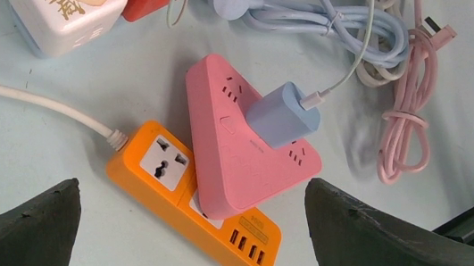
<question>If the robot must leave behind whichever item appears nearer the bottom of the photo, which of the orange socket block located at [155, 177] or the light-blue plug does it take?</question>
<answer>The light-blue plug.</answer>
<question>Rotate the picture 90 degrees clockwise. Does the pink triangular power strip end up below or above the orange socket block located at [155, 177]?</question>
<answer>Below.</answer>
<question>To centre the orange socket block located at [155, 177] in the frame, would a left or right pan of the camera help?</question>
<answer>Left.</answer>
